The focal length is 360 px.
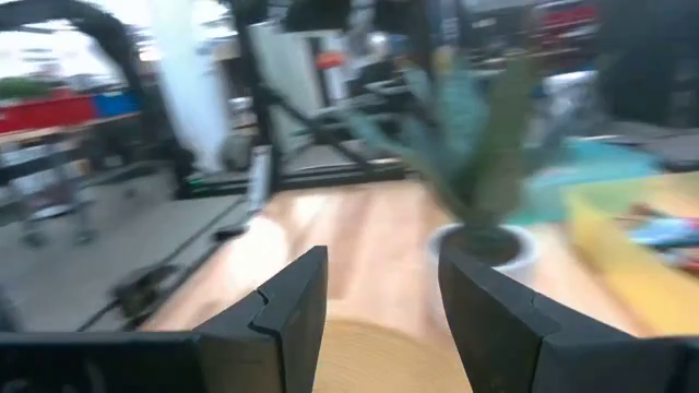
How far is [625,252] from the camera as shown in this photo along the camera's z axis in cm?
32.6

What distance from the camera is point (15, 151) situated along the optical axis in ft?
9.578

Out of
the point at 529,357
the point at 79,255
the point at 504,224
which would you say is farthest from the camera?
the point at 79,255

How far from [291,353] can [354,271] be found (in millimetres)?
393

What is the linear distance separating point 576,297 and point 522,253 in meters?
0.102

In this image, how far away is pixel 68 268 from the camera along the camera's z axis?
8.786 feet

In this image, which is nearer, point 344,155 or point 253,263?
point 253,263

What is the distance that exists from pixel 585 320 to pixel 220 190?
34.86 inches

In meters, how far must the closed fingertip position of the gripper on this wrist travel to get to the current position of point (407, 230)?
0.436

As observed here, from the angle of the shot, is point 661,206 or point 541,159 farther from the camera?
point 661,206

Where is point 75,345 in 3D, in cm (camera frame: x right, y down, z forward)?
(-2.8, 1.5, 3.5)

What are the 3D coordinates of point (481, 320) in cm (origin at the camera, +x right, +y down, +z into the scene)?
(2.9, 2.7, 7.9)

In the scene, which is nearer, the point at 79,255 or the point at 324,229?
the point at 324,229

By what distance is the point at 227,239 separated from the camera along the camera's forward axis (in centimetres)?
61.3

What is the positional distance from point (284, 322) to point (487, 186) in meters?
0.219

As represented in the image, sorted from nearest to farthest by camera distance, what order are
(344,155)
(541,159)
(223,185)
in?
(541,159) < (344,155) < (223,185)

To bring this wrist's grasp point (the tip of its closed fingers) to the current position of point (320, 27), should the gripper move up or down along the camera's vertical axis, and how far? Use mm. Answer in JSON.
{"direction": "up", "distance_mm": 144}

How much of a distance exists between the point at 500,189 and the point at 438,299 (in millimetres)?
134

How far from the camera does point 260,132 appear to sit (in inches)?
30.73

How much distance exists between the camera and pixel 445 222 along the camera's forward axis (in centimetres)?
54.5

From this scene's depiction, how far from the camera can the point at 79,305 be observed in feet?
7.040

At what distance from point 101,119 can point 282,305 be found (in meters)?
3.872

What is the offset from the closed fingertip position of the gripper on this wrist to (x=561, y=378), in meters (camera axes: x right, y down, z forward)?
(0.022, 0.009, -0.056)

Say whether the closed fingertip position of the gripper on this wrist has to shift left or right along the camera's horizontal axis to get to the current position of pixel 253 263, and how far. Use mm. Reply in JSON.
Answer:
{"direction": "left", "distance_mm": 151}

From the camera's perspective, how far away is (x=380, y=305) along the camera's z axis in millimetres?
379

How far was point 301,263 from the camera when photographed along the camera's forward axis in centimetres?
9.1

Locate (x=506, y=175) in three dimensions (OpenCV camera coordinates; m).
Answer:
(0.105, -0.017, 0.240)
